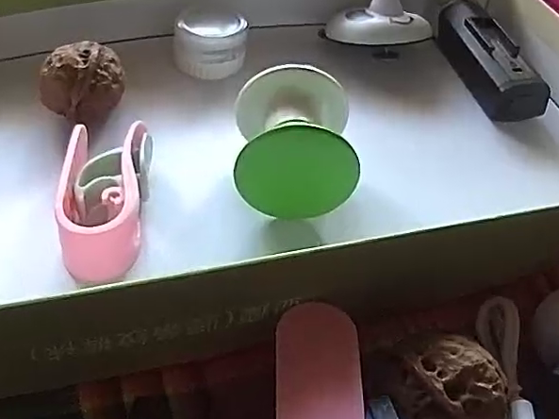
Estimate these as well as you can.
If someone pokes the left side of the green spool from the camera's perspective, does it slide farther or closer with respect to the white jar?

farther

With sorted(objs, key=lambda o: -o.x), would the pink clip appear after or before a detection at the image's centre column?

after

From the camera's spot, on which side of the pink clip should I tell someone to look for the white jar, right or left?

right

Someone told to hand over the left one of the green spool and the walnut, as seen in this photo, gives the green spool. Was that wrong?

yes

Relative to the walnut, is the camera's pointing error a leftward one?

no

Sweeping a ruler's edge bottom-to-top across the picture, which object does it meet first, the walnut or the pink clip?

the pink clip

